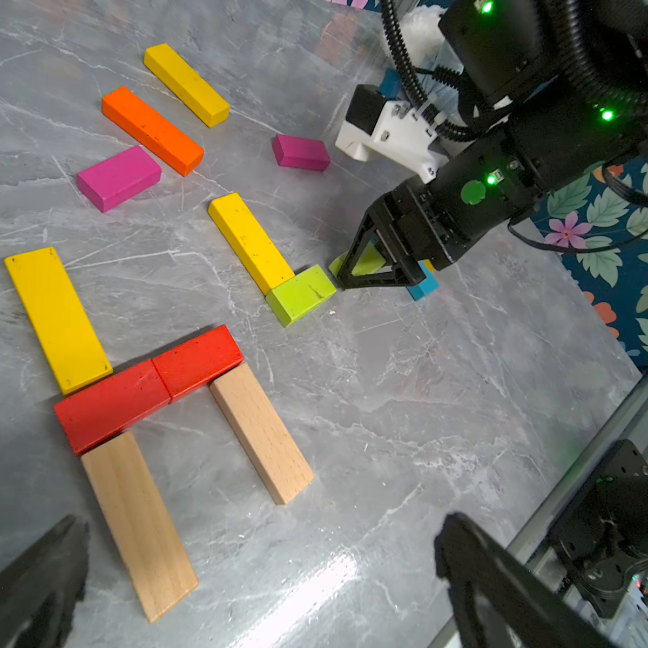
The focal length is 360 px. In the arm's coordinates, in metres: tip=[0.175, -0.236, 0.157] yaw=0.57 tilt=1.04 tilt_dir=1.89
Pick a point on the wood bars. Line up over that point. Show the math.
Wood bars: pixel (139, 521)
Where the gripper would land: (180, 539)
Error right in the picture ≈ -0.023 m
Error up in the picture ≈ 0.009 m
Picture right, in the arm's axes = (cos(yaw), sin(yaw)) = (cos(0.57), sin(0.57)) = (0.842, 0.540)
Picture up, in the arm's axes = (-sin(yaw), cos(yaw)) = (-0.540, 0.842)
Move = error right × picture right + error up × picture up = -0.023 × (0.842, 0.540) + 0.009 × (-0.540, 0.842) = (-0.024, -0.005) m
New position = tip + move = (0.175, -0.236) + (-0.024, -0.005) = (0.151, -0.241) m
Length of the move = √((-0.024)² + (-0.005)²) = 0.025 m
Lined up to begin with (within 0.02 m)? 0.025 ≥ 0.02, so no
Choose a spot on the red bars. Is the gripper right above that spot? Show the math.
Red bars: pixel (150, 387)
Where the gripper would land: (180, 539)
Error right in the picture ≈ -0.029 m
Error up in the picture ≈ 0.079 m
Picture right, in the arm's axes = (cos(yaw), sin(yaw)) = (cos(0.57), sin(0.57)) = (0.842, 0.540)
Picture up, in the arm's axes = (-sin(yaw), cos(yaw)) = (-0.540, 0.842)
Move = error right × picture right + error up × picture up = -0.029 × (0.842, 0.540) + 0.079 × (-0.540, 0.842) = (-0.067, 0.051) m
New position = tip + move = (0.175, -0.236) + (-0.067, 0.051) = (0.108, -0.185) m
Length of the move = √((-0.067)² + 0.051²) = 0.084 m
Lined up (within 0.02 m)? 0.084 ≥ 0.02, so no
